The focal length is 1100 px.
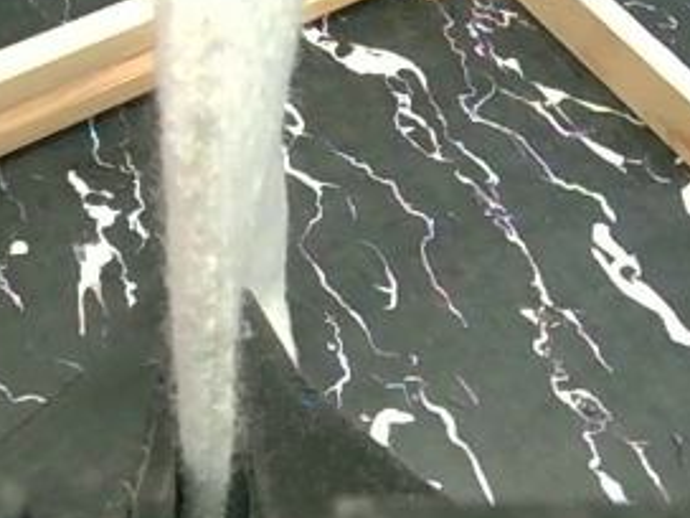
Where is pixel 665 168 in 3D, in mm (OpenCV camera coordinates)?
(119, -35, 426)

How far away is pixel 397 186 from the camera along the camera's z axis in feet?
1.315

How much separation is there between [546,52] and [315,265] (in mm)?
145

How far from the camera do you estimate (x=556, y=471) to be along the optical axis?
35.3 centimetres

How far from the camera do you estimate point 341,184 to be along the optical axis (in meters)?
0.396

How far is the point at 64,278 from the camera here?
14.05 inches

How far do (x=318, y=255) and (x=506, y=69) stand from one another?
0.120 metres

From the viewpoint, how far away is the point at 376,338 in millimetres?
366

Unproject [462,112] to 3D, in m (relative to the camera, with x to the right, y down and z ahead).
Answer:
(0.044, -0.056, 0.424)

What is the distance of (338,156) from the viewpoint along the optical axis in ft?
1.322

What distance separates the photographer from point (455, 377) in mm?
364

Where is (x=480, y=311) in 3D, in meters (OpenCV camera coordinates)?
(0.044, 0.017, 0.378)

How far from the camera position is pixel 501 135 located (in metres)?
0.422

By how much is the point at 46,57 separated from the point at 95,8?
0.262 ft

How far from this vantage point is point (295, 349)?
359mm
